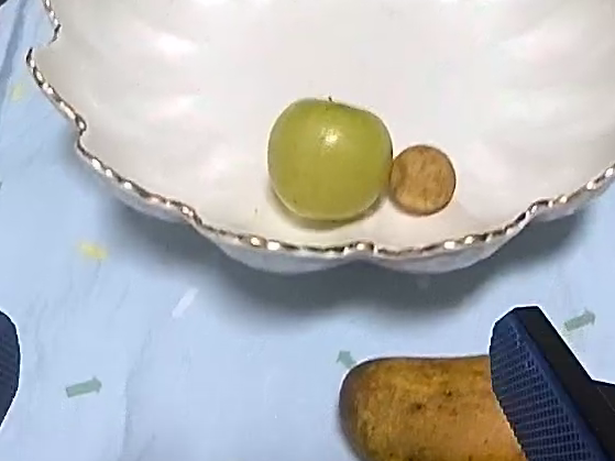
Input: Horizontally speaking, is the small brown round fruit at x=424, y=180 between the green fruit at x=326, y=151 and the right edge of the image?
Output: yes
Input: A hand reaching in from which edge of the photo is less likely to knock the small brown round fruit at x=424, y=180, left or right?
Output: left
